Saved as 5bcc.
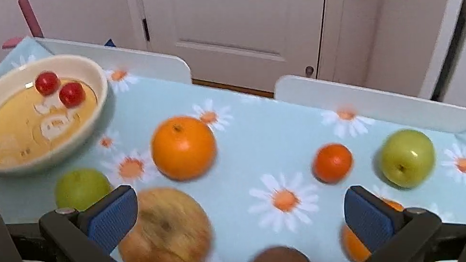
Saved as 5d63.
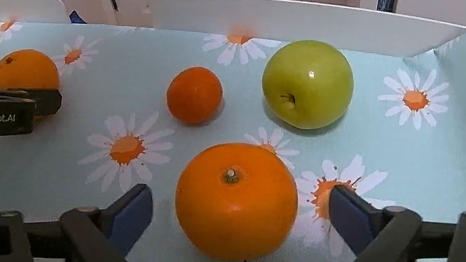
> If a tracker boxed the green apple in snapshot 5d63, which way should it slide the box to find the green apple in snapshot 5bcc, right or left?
Right.
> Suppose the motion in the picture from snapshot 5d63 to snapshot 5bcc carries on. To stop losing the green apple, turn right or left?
Right.
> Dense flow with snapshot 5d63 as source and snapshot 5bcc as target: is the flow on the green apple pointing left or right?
Right.
